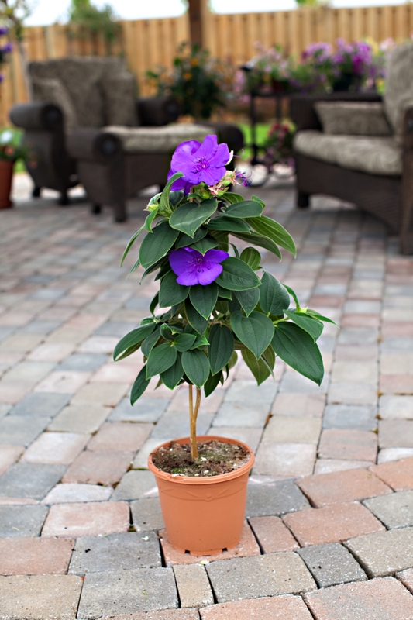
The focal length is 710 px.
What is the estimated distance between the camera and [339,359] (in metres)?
2.56

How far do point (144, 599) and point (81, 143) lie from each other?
4.24m

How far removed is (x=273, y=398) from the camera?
2.26 m

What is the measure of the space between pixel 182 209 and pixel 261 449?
34.7 inches

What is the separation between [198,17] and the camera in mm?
7102

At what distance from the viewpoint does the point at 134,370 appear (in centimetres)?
255

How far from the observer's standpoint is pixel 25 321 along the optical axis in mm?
3119

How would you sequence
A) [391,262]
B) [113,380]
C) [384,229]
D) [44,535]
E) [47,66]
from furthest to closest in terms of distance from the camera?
1. [47,66]
2. [384,229]
3. [391,262]
4. [113,380]
5. [44,535]

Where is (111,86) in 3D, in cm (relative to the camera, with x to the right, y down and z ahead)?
(-83, -196, 627)

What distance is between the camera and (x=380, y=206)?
4.11 metres

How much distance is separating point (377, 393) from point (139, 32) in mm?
9185

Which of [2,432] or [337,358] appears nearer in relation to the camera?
[2,432]

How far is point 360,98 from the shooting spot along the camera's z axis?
5527mm

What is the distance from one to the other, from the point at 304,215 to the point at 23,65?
3.21 meters

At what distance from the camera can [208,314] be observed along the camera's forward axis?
49.7 inches

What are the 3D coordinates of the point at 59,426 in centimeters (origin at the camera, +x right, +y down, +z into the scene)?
(-43, 34, 210)

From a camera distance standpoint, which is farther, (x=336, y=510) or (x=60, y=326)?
(x=60, y=326)

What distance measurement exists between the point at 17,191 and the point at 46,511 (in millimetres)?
5798

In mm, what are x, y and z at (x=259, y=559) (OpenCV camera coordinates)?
(108, 502, 1440)

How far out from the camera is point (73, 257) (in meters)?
4.30

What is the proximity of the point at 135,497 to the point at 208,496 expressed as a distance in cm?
34

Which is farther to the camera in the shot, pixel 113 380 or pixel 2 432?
pixel 113 380

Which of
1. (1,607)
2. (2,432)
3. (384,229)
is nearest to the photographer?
(1,607)
